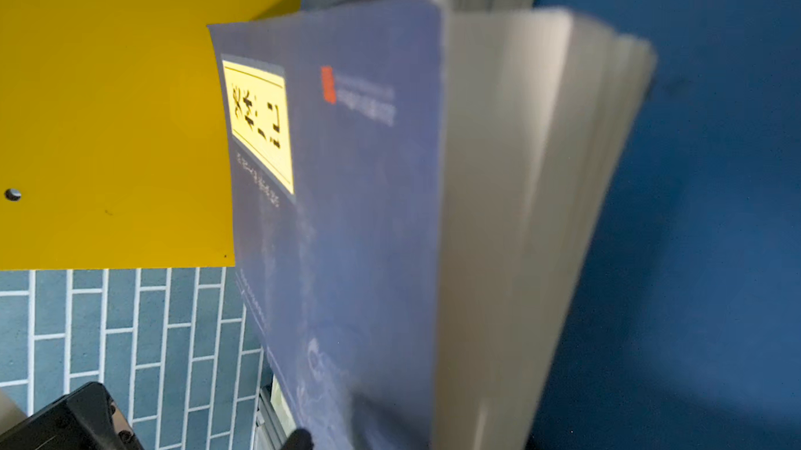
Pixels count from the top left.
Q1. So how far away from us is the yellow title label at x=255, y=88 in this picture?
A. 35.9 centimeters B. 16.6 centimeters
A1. B

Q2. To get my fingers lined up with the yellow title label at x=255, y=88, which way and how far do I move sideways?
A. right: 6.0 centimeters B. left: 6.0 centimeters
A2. B

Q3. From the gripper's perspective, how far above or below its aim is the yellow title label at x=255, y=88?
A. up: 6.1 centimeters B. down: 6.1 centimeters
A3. A

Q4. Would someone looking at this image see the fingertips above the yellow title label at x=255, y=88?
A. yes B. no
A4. B

